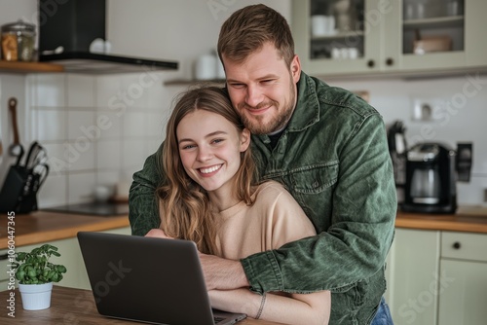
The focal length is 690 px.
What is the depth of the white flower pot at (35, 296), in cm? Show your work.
Edge pixels: (18, 287), (52, 287)
True span ≈ 7.8 cm
Span in pixels = 52 - 18 = 34 px
Depth = focal length · true span / span in pixels = 690 · 7.8 / 34 = 158.3 cm
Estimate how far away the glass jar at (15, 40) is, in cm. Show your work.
Edge pixels: (19, 19), (19, 61)
True span ≈ 18.5 cm
Span in pixels = 61 - 19 = 42 px
Depth = focal length · true span / span in pixels = 690 · 18.5 / 42 = 303.9 cm
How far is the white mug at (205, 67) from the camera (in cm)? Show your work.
Edge pixels: (205, 54), (205, 80)
True span ≈ 15.1 cm
Span in pixels = 80 - 54 = 26 px
Depth = focal length · true span / span in pixels = 690 · 15.1 / 26 = 400.7 cm
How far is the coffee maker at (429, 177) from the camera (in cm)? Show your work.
Edge pixels: (428, 141), (428, 213)
True span ≈ 35.7 cm
Span in pixels = 213 - 141 = 72 px
Depth = focal length · true span / span in pixels = 690 · 35.7 / 72 = 342.1 cm
